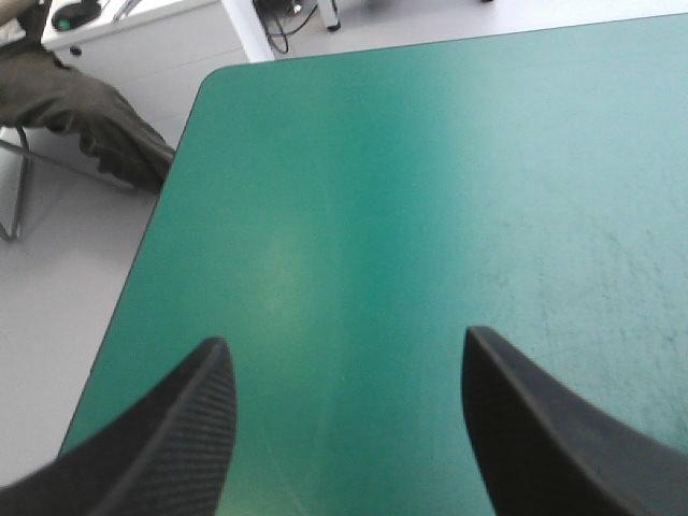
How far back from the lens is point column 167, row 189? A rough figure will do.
It's about 21 in away.

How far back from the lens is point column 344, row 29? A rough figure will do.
It's about 76 in away.

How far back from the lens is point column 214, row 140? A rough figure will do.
It's about 22 in away.

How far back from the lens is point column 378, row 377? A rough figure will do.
It's about 15 in away.

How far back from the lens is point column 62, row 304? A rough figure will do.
It's about 62 in away.

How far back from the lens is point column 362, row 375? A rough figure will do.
It's about 15 in away.

